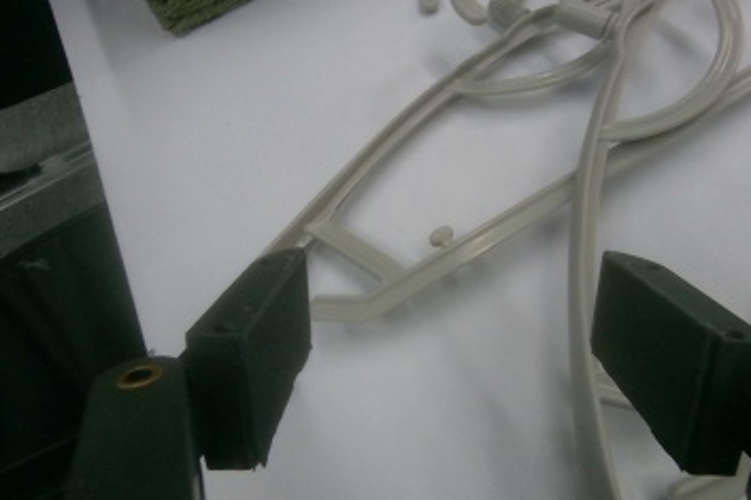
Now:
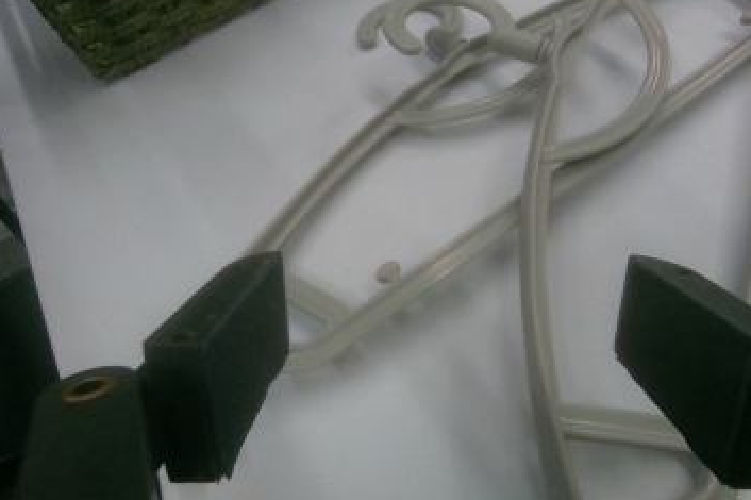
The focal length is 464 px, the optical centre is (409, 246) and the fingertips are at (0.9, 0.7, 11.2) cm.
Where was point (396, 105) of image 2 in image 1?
[456, 73]
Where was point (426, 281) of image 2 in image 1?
[472, 251]
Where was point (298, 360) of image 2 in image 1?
[351, 311]
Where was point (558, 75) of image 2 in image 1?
[623, 52]
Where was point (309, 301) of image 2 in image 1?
[364, 257]
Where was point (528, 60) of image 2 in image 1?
[593, 36]
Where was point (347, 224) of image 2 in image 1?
[403, 188]
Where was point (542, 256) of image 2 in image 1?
[592, 233]
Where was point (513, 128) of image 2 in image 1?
[573, 104]
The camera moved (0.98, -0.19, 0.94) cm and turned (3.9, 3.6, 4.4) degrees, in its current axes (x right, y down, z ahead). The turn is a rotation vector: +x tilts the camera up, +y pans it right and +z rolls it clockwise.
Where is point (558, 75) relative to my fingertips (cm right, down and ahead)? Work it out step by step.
Same point in image 1: (623, 52)
Lens distortion: small, but the point shifts too little to triangulate reliably
Estimated depth ≈ 22.6 cm
Right of the camera = (x - centre x) · depth / focal length = (558 - 409) · 22.6 / 464 = 7.3 cm
Down from the camera = (y - centre y) · depth / focal length = (75 - 246) · 22.6 / 464 = -8.3 cm
From the fingertips = (right, down, depth) - fingertips = (7.3, -8.3, 22.6) - (0.9, 0.7, 11.2) = (6.4, -9.0, 11.4) cm
If I closed now, would that point be between the fingertips? no
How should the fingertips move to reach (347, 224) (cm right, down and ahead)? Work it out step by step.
Same point in image 1: (403, 188)
Lens distortion: small
Corrected for the turn = (403, 188) rotated by (-3.9, -3.6, -4.4) degrees = (371, 221)
Parallax in x = 371 - 347 = 24 px
Pixels from centre = 371 - 409 = -38 px
Depth = (focal length · move right - pixels from centre · move ahead) / parallax = (464 · 0.98 - (-38) · 0.94) / 24 = (454.72 - (-35.72)) / 24 = 490.44 / 24 = 20.4 cm
Right of the camera = (x - centre x) · depth / focal length = (347 - 409) · 20.4 / 464 = -2.7 cm
Down from the camera = (y - centre y) · depth / focal length = (224 - 246) · 20.4 / 464 = -1.0 cm
From the fingertips = (right, down, depth) - fingertips = (-2.7, -1.0, 20.4) - (0.9, 0.7, 11.2) = (-3.6, -1.7, 9.2) cm
If I closed now, would that point be between the fingertips? no
